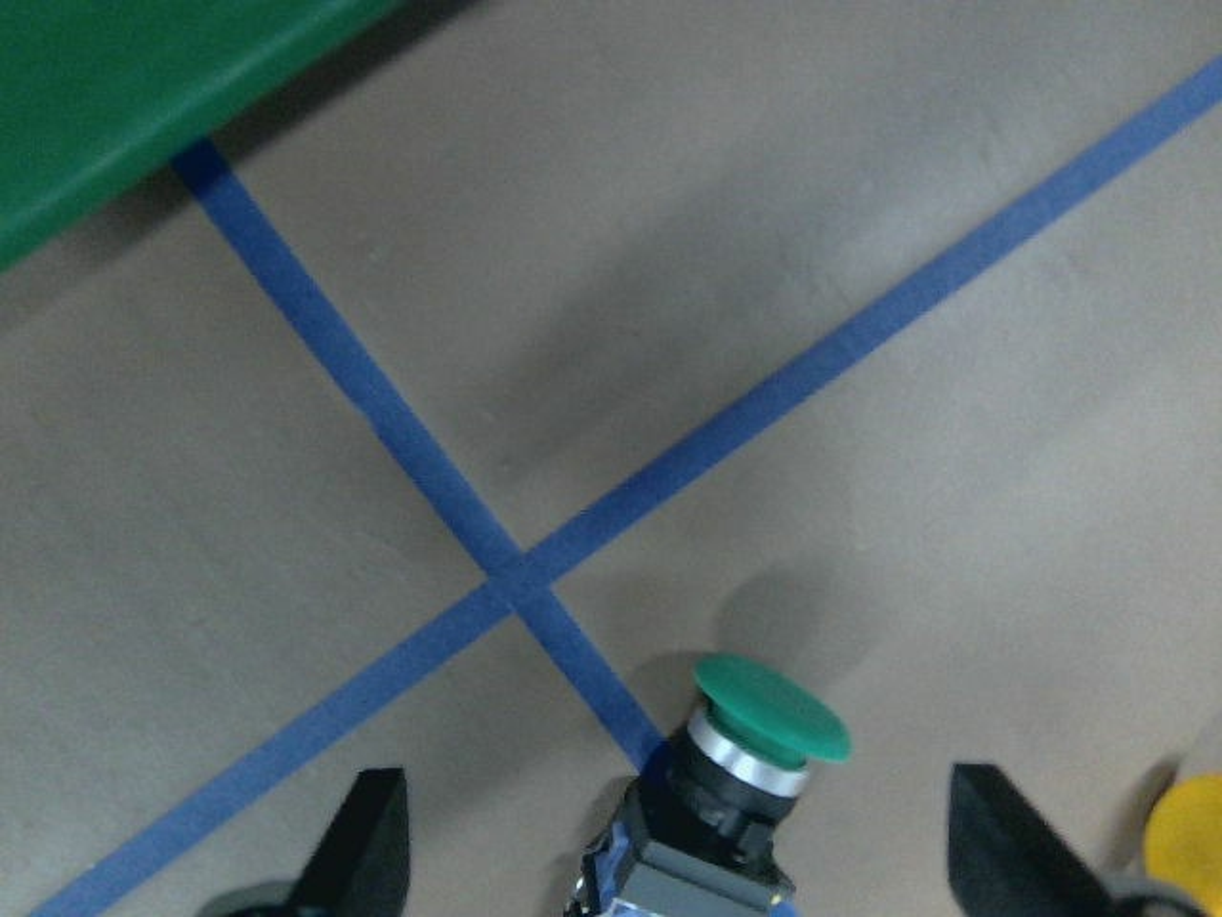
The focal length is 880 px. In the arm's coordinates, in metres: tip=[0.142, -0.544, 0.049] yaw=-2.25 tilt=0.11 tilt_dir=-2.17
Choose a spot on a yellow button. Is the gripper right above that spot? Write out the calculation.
Yellow button: at (1186, 820)
Spot straight below the gripper: (641, 675)
Error right in the image ≈ 0.139 m
Error up in the image ≈ -0.041 m
Image right, in the arm's axes = (cos(yaw), sin(yaw)) = (cos(-2.25), sin(-2.25)) = (-0.628, -0.778)
Image up, in the arm's axes = (-sin(yaw), cos(yaw)) = (0.778, -0.628)
Move = error right * image right + error up * image up = 0.139 * (-0.628, -0.778) + (-0.041) * (0.778, -0.628) = (-0.119, -0.082) m
Target = tip + move = (0.142, -0.544) + (-0.119, -0.082) = (0.023, -0.626) m
Distance to move = sqrt((-0.119)^2 + (-0.082)^2) = 0.145 m
Lined up (within 0.02 m)? 0.145 >= 0.02, so no
